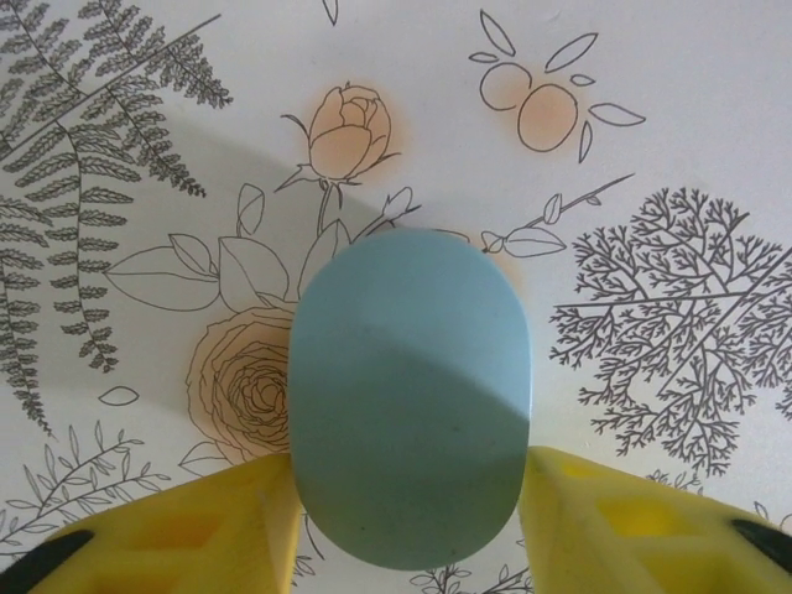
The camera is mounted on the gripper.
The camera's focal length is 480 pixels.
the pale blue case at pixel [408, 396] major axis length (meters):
0.058
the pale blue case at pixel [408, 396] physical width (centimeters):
3.9
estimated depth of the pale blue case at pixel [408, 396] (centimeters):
7.6
